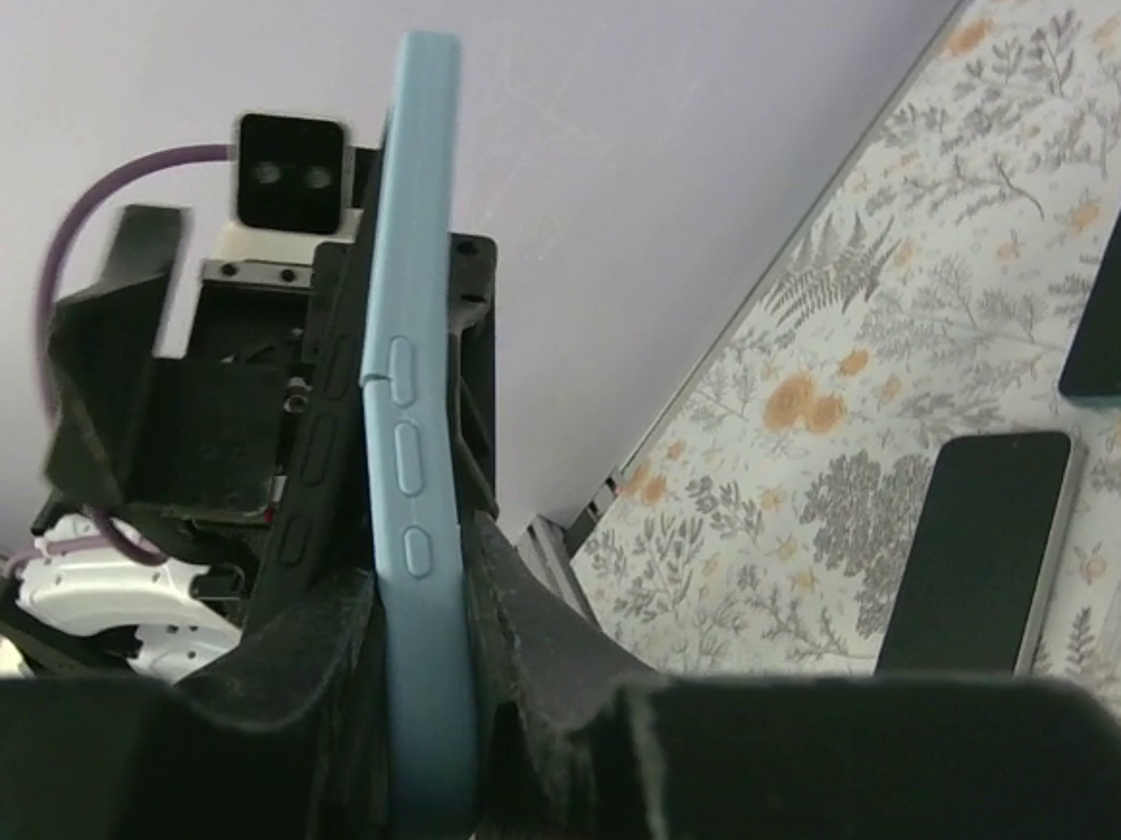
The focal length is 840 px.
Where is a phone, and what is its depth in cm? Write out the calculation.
Pixel: (977, 578)
Endpoints: (913, 537), (1053, 573)
Span in the image = √((1053 − 913)² + (573 − 537)²) = 145 px
Actual span ≈ 6.8 cm
Distance = focal length × actual span / span in the image = 840 × 6.8 / 145 = 39.4 cm
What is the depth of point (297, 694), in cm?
7.0
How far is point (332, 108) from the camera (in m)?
0.698
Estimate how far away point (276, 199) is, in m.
0.300
